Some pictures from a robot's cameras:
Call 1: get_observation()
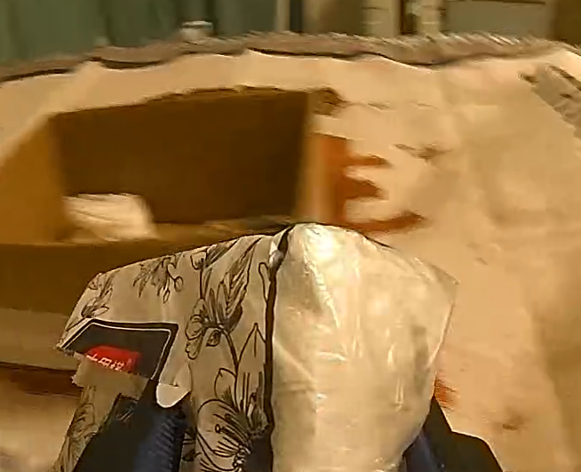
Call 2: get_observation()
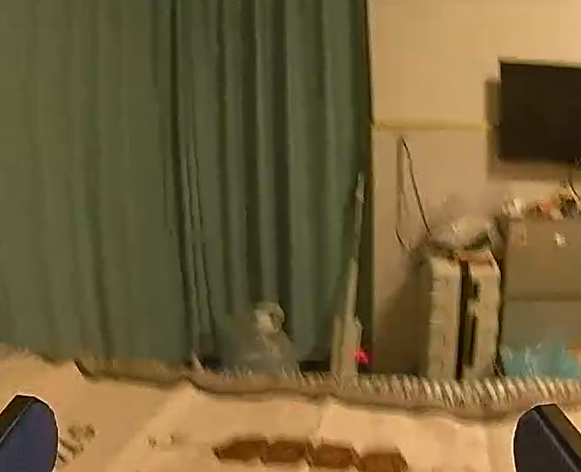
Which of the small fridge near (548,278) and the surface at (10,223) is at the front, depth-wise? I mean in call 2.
It looks like the surface at (10,223) is nearer.

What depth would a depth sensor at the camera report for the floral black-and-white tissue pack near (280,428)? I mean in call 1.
The floral black-and-white tissue pack near (280,428) sits about 0.088 m away.

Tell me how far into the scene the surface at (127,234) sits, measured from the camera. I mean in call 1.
0.387 m from the camera.

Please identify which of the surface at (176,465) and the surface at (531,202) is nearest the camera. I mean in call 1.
The surface at (176,465), it seems.

